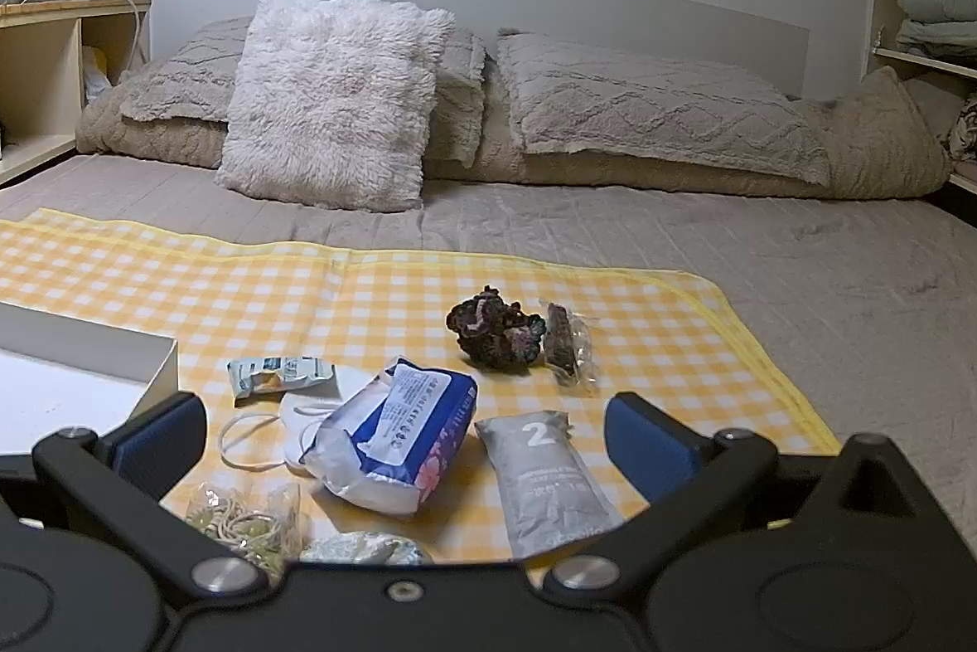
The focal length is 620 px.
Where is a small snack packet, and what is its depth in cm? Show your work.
Location: (278, 374)
Opposite edges: (230, 381), (330, 363)
Apparent size = √((330 − 230)² + (381 − 363)²) = 102 px
Actual size ≈ 8.8 cm
Distance from the camera = focal length × actual size / apparent size = 620 × 8.8 / 102 = 53.5 cm
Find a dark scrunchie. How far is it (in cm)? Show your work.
Location: (493, 320)
Opposite edges: (453, 307), (538, 360)
Apparent size = √((538 − 453)² + (360 − 307)²) = 100 px
Actual size ≈ 9.5 cm
Distance from the camera = focal length × actual size / apparent size = 620 × 9.5 / 100 = 58.9 cm
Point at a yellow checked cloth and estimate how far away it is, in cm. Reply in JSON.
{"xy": [315, 282], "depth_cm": 71.1}
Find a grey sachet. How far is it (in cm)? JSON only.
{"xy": [547, 482], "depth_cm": 38.6}
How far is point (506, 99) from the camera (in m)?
1.18
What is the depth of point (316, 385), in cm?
51.1
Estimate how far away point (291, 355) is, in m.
0.57
